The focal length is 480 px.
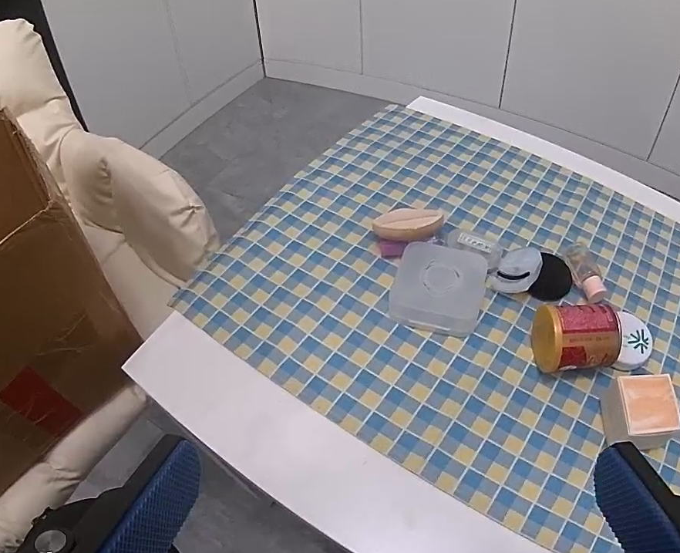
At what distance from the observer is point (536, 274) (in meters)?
0.416

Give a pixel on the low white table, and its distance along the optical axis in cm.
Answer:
(270, 406), 38.0 cm

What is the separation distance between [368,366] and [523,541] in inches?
7.51

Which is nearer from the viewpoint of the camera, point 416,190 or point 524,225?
point 524,225

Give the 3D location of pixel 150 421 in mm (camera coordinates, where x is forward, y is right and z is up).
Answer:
(898, -399, -291)

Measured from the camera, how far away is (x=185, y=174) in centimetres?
136.2

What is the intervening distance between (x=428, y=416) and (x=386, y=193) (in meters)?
0.267

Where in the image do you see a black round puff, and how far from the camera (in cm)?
[551,277], 42.1 cm

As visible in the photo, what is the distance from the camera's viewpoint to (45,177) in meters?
0.334

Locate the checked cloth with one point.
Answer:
[393, 391]

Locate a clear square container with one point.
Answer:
(439, 291)

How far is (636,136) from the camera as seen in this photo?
3.631ft

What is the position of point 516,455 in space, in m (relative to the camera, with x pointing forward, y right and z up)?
(0.332, 0.136, -0.139)

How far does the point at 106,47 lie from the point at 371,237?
3.536 feet

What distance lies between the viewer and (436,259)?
1.416 ft

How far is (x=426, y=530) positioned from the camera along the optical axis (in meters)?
0.304

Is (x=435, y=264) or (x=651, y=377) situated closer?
(x=651, y=377)

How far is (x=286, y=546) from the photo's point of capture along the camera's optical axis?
0.701 m

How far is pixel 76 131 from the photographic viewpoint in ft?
1.945

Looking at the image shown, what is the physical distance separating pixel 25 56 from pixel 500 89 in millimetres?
1207

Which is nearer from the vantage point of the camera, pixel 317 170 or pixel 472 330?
pixel 472 330

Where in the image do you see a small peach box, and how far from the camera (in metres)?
[644,410], 0.295 metres
